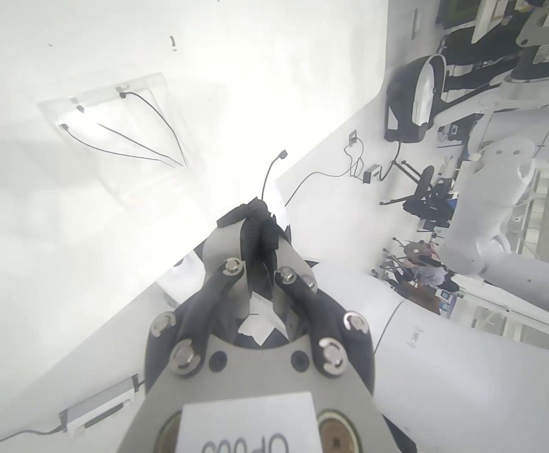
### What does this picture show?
A robot gripper holds a thin black cable beside a white table with a clear plastic bag on it, with a white robot arm and office chairs in the background.

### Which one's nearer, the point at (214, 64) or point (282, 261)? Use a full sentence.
Out of the point at (214, 64) and point (282, 261), closest to the camera is point (282, 261).

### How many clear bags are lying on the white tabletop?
Just one.

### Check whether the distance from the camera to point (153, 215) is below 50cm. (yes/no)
Yes.

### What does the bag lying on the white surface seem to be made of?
It seems to be made of clear plastic.

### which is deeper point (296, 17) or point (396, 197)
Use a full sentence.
When point (296, 17) and point (396, 197) are compared by camera distance, the farther is point (396, 197).

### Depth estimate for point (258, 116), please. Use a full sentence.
Point (258, 116) sits 29.3cm from the camera.

